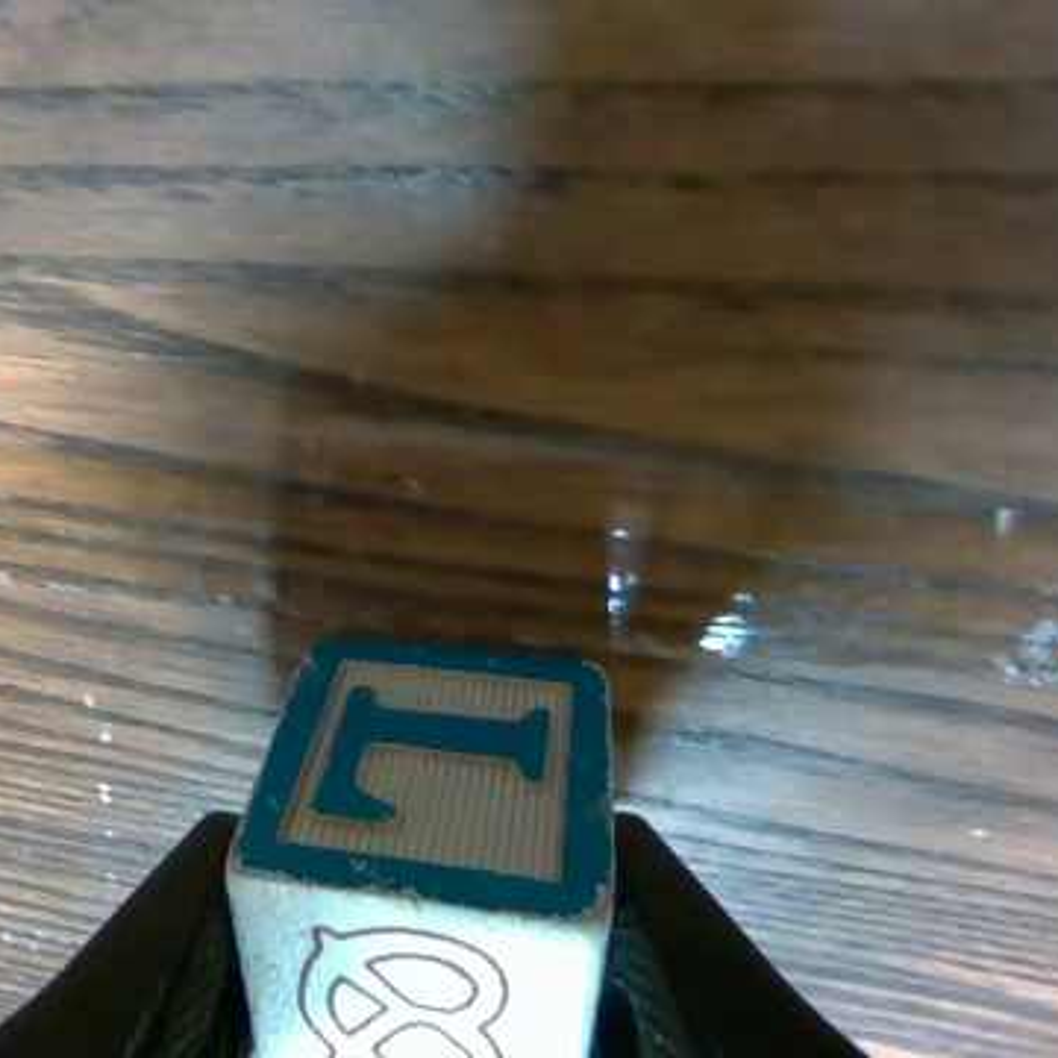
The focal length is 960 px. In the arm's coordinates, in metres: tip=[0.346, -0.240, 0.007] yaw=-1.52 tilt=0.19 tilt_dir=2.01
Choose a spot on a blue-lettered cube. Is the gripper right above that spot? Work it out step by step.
Blue-lettered cube: pixel (424, 853)
Going straight down, the gripper lands at: (387, 868)
Gap right in the image ≈ 0.006 m
Gap up in the image ≈ 0.018 m
Image right, in the arm's axes = (cos(yaw), sin(yaw)) = (cos(-1.52), sin(-1.52)) = (0.051, -0.999)
Image up, in the arm's axes = (-sin(yaw), cos(yaw)) = (0.999, 0.051)
Move = gap right × image right + gap up × image up = 0.006 × (0.051, -0.999) + 0.018 × (0.999, 0.051) = (0.018, -0.005) m
Goal = tip + move = (0.346, -0.240) + (0.018, -0.005) = (0.364, -0.245) m
Distance to move = √(0.018² + (-0.005)²) = 0.019 m
Lined up (within 0.02 m)? 0.019 < 0.02, so yes
